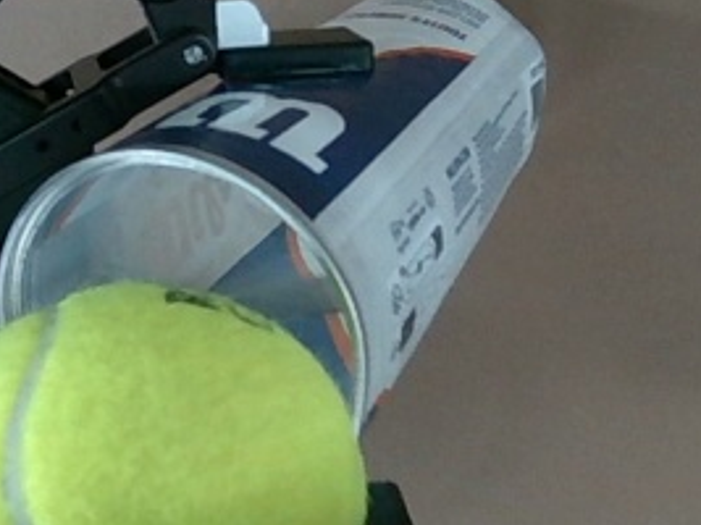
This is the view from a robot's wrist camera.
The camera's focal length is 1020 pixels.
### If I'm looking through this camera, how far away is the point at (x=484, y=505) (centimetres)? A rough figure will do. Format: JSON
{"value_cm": 41}

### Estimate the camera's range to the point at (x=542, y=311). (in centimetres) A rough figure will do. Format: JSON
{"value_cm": 37}

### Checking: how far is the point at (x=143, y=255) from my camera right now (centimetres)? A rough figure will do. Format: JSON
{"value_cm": 17}

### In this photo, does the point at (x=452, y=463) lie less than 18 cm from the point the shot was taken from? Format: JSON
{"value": false}

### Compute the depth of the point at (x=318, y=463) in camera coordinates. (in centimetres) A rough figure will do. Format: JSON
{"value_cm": 13}

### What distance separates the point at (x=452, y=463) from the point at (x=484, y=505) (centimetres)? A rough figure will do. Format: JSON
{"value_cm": 2}

